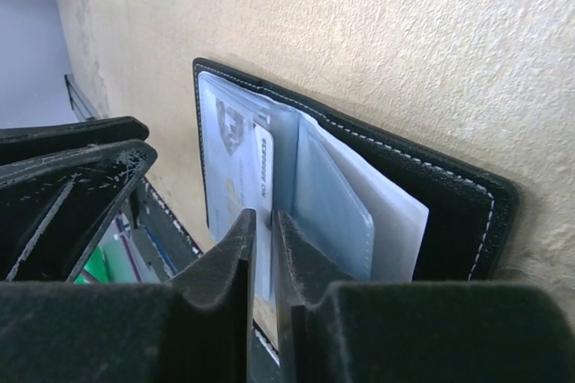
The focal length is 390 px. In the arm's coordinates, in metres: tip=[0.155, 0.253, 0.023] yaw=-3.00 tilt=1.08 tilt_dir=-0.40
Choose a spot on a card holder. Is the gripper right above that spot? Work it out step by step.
Card holder: pixel (469, 196)
Spot straight below the gripper: (297, 204)
Error right in the image ~ 0.069 m
Error up in the image ~ 0.035 m
Image right, in the arm's axes = (cos(yaw), sin(yaw)) = (cos(-3.00), sin(-3.00)) = (-0.990, -0.141)
Image up, in the arm's axes = (-sin(yaw), cos(yaw)) = (0.141, -0.990)
Move = error right * image right + error up * image up = 0.069 * (-0.990, -0.141) + 0.035 * (0.141, -0.990) = (-0.063, -0.044) m
New position = tip + move = (0.155, 0.253) + (-0.063, -0.044) = (0.092, 0.209) m
Distance to move = sqrt((-0.063)**2 + (-0.044)**2) = 0.077 m
Lined up (within 0.02 m)? 0.077 >= 0.02, so no
